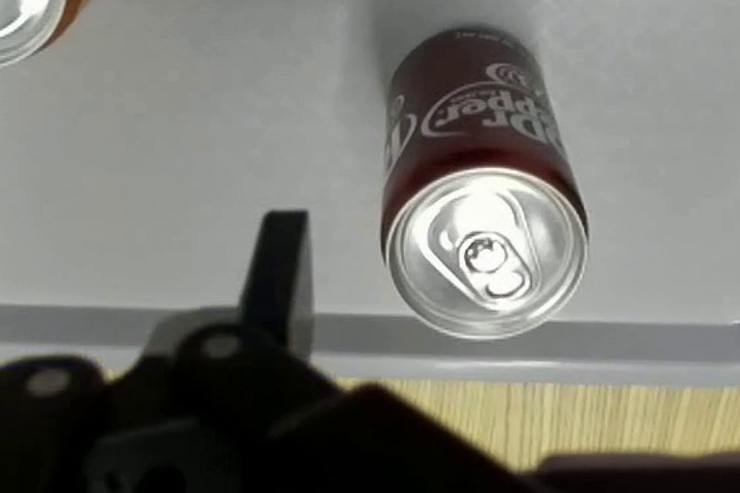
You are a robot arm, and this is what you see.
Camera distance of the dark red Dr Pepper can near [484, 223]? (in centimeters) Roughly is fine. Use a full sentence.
The distance between the lens and the dark red Dr Pepper can near [484, 223] is 24 cm.
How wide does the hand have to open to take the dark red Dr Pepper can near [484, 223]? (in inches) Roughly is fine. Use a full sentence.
The real width of the dark red Dr Pepper can near [484, 223] is roughly 2 in.
